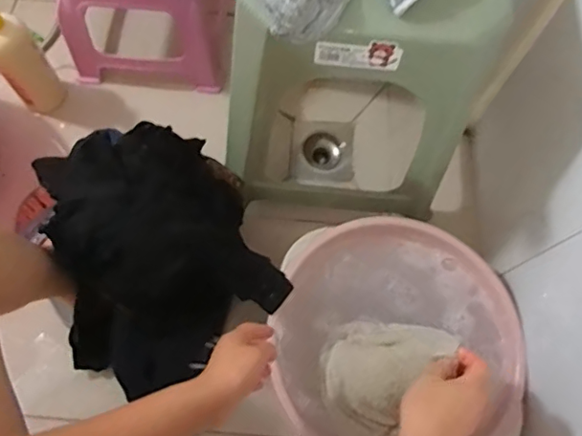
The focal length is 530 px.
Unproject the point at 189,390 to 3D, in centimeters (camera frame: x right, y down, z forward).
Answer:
(-9.6, 16.0, 51.8)

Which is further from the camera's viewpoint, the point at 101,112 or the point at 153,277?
the point at 101,112

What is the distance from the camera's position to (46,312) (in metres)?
0.88

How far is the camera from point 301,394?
0.76 meters

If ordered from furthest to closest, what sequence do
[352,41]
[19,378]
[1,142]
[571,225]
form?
1. [1,142]
2. [19,378]
3. [571,225]
4. [352,41]

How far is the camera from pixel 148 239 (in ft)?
2.36

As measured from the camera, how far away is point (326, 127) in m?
1.08

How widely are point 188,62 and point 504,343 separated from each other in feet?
2.40

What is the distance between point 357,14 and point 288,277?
409mm

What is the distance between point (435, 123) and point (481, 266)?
28.7 cm

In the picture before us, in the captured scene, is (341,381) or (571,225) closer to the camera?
(571,225)

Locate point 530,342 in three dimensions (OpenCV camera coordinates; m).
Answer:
(0.348, 0.178, 0.806)

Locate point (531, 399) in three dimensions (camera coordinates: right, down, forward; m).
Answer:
(0.327, 0.243, 0.763)

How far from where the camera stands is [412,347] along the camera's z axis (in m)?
0.67

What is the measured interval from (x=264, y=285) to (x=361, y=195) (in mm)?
227

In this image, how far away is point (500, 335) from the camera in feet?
2.67

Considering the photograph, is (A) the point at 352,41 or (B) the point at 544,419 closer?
(A) the point at 352,41

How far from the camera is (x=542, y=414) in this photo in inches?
29.20

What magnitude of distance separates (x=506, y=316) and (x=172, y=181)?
532 millimetres

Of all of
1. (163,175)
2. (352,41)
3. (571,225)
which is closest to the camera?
(352,41)

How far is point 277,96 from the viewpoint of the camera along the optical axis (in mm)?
1044

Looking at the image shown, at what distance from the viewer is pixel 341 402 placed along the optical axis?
75.5 cm

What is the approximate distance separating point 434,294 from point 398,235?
108 millimetres
